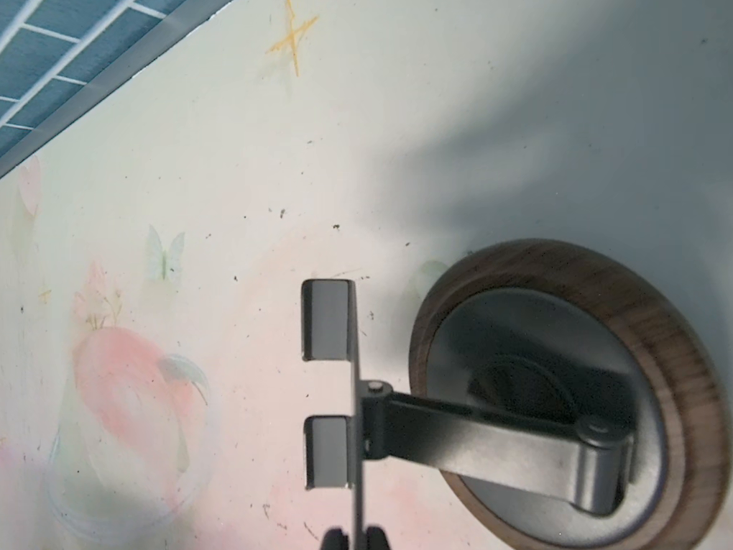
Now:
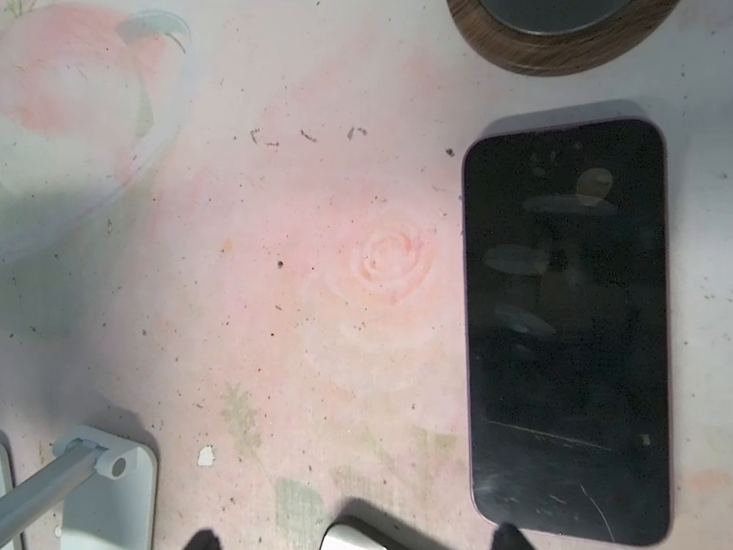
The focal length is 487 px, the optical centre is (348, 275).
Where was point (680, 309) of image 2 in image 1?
out of view
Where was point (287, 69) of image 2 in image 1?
[287, 454]
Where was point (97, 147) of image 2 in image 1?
[152, 468]
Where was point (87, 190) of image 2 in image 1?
[148, 505]
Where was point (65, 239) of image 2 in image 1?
[138, 542]
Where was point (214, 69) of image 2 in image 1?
[229, 429]
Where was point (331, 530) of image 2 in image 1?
out of view
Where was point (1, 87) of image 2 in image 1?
[88, 386]
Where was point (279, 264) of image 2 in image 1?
out of view
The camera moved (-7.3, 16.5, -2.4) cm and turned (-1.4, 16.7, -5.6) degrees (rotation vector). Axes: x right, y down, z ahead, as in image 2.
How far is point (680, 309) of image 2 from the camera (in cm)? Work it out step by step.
In image 1: out of view, so can't triangulate
Depth by eye ~ 17.9 cm
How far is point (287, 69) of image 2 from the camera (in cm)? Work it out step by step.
In image 1: (287, 454)
Lens distortion: small, but non-square pixels can throw off triangulation
Depth by eye ~ 24.2 cm
